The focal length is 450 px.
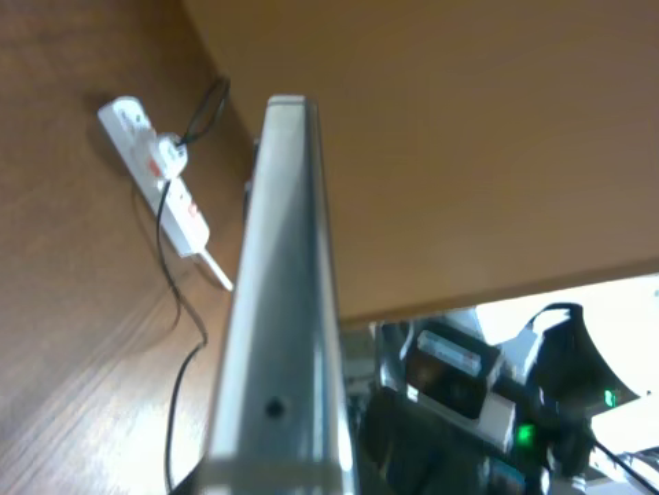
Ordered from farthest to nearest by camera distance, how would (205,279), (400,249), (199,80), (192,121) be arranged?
(400,249) → (199,80) → (192,121) → (205,279)

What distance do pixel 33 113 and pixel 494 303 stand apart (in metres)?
0.881

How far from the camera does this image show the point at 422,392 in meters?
0.250

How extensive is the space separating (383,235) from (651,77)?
1.668ft

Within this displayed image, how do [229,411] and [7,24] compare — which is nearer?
[229,411]

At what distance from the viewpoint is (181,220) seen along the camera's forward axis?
559 mm

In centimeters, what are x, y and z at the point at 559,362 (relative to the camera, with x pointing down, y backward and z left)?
(6.9, -27.8, -13.8)

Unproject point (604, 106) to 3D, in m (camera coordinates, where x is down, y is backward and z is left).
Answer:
(-0.230, -0.756, -0.448)

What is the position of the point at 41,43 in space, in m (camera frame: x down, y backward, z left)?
(-0.219, -0.453, 0.308)

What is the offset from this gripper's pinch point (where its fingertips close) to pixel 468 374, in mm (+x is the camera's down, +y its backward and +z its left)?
(26, -121, -74)

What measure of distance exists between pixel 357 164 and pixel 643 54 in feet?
1.575

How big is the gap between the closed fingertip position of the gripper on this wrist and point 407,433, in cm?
17.8

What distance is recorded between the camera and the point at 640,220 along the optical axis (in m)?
0.827

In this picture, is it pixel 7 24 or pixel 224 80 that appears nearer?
pixel 7 24

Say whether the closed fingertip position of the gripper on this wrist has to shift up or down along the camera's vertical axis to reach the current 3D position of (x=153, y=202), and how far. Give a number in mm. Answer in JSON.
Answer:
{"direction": "up", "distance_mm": 90}

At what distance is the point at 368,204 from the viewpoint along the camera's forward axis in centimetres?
92.7

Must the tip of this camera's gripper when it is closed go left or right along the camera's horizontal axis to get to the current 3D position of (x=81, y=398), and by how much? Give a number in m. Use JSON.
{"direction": "left", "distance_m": 0.211}

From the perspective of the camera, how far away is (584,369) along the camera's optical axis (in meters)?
0.269

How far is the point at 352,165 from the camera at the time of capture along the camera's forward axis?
0.898 m

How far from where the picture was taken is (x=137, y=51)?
0.622 m

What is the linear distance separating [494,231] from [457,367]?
2.396 feet

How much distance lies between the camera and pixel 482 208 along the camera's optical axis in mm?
878

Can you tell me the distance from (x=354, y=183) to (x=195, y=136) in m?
0.375

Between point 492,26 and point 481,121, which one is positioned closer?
point 492,26

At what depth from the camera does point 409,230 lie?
93.3cm

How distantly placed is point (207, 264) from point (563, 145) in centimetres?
63.3

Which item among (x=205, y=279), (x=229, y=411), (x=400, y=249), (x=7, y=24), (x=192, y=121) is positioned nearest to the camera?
(x=229, y=411)
